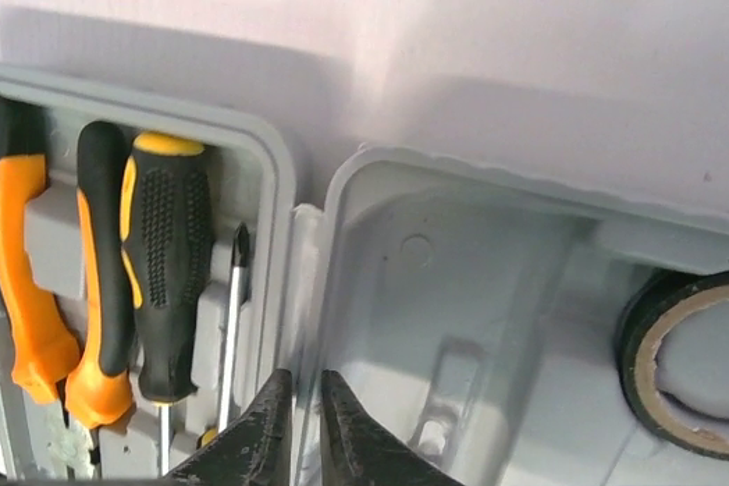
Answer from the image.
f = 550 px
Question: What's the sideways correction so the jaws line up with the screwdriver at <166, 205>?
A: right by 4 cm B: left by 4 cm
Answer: B

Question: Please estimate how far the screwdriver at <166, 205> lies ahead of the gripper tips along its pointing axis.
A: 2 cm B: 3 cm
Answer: B

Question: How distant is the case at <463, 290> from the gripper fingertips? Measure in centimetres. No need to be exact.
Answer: 5 cm

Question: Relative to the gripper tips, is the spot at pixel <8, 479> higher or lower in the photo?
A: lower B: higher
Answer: A

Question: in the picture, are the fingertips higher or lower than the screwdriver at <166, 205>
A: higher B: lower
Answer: B

